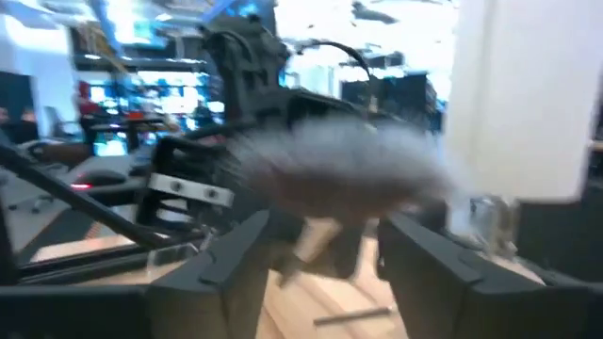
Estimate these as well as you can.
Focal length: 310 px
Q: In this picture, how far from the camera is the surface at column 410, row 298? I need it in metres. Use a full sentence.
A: The z-distance from the camera to the surface at column 410, row 298 is 0.084 metres.
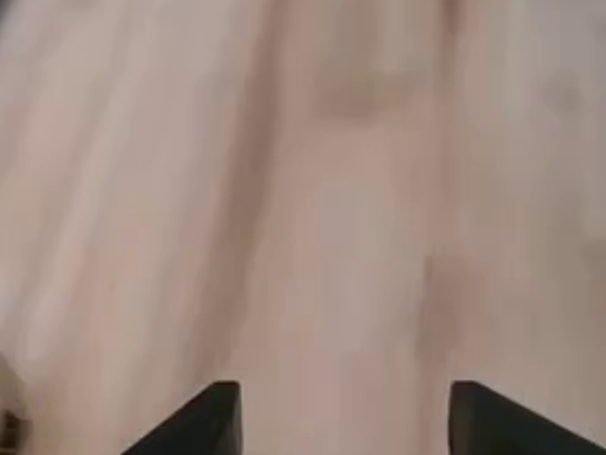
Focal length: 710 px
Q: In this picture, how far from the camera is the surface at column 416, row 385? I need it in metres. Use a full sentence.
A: The z-distance from the camera to the surface at column 416, row 385 is 0.392 metres.
